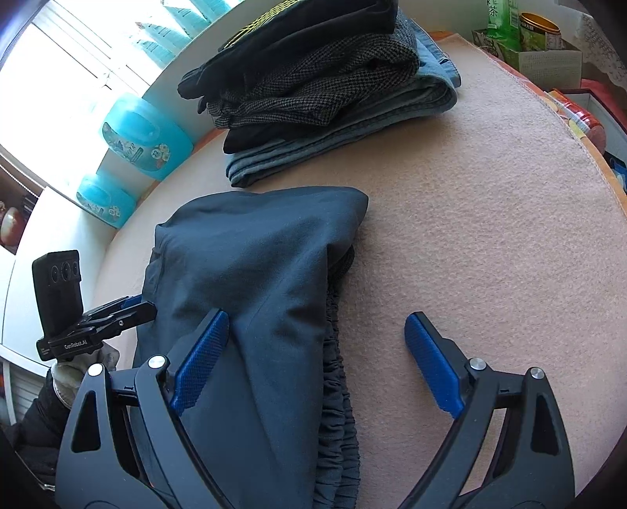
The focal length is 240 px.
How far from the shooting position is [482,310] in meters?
0.102

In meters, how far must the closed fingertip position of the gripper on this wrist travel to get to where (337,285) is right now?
0.030

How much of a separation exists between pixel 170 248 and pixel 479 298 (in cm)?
23.4

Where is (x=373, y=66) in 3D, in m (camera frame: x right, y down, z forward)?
(0.043, -0.133, 0.134)

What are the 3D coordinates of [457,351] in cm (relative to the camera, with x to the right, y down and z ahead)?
(5.5, 3.9, 7.6)

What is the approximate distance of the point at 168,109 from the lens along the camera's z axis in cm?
38.0

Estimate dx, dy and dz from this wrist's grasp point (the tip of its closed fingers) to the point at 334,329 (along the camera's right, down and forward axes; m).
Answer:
(0.010, 0.009, 0.004)

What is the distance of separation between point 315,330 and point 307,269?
0.099ft

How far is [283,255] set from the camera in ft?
0.437

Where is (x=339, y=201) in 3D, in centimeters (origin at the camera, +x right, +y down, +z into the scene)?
(1.5, -3.0, 14.4)

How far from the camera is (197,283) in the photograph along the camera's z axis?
0.502 ft

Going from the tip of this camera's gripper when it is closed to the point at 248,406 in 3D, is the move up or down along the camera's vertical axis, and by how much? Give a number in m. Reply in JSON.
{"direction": "down", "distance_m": 0.053}

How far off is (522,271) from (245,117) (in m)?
0.255

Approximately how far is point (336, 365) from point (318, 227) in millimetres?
76

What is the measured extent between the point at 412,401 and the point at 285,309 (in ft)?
0.270

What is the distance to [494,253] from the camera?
0.109 m

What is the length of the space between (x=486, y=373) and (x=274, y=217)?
0.145 meters

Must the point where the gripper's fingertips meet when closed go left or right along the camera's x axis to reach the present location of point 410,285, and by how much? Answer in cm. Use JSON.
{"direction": "right", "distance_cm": 5.3}

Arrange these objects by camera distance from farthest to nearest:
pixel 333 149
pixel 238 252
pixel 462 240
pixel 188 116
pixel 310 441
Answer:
pixel 188 116
pixel 333 149
pixel 238 252
pixel 462 240
pixel 310 441

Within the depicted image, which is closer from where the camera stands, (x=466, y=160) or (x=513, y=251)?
(x=513, y=251)

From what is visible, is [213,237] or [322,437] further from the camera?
[213,237]

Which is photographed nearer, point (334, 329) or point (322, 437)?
point (322, 437)

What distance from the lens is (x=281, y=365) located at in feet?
0.351

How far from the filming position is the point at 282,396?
0.101 metres

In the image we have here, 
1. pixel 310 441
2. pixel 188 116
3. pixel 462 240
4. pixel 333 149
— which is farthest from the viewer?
pixel 188 116

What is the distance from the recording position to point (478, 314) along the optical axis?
10.2cm

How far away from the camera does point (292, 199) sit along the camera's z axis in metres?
0.171
